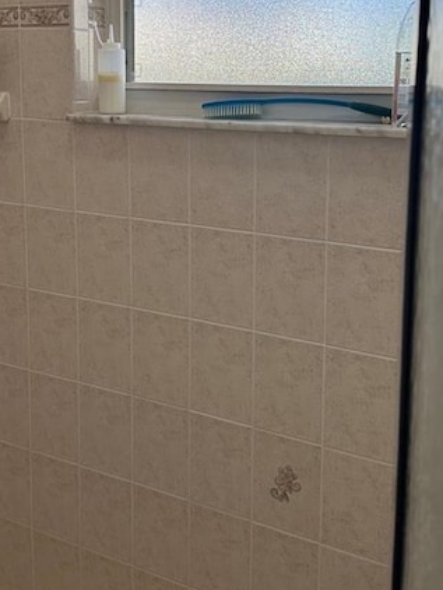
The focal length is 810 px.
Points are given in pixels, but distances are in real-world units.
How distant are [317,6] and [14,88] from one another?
2.31 ft

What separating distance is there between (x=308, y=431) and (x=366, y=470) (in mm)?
128

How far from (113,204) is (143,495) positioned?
2.13ft

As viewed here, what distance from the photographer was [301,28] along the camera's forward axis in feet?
5.17

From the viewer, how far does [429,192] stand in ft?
1.07

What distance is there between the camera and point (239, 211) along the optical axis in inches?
62.0

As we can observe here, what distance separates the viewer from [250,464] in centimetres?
169

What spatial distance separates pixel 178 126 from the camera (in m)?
1.58

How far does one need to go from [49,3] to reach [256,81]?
482 millimetres

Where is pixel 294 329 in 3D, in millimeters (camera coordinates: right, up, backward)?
(139, -63, -1577)

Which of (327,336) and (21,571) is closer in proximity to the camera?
(327,336)

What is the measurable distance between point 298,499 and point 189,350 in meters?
0.36

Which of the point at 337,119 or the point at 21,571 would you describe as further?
the point at 21,571

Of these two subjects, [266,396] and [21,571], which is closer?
[266,396]

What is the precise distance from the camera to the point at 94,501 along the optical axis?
6.29 feet

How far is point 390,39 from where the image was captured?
1.50m

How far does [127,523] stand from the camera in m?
1.89

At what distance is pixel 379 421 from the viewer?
1533 millimetres

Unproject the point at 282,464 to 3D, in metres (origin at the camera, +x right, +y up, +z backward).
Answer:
(0.12, -0.33, -1.66)

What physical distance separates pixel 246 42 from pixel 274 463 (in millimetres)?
860

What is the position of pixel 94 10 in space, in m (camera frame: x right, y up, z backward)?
(-0.28, 0.63, -1.71)
